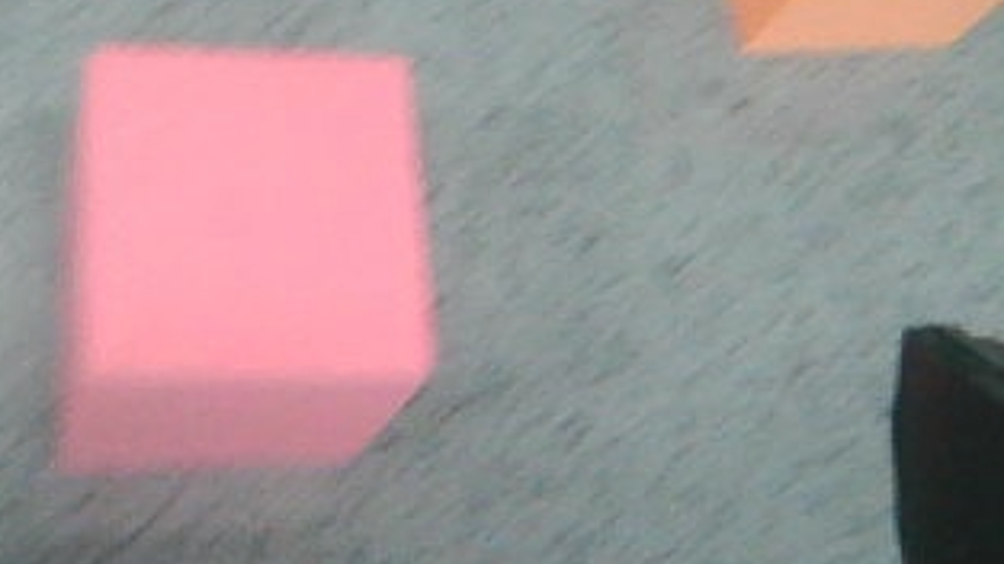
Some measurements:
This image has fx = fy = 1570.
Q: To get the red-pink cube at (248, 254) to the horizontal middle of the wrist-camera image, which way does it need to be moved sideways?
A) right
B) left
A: A)
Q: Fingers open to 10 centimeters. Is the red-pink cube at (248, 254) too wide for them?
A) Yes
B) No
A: B)
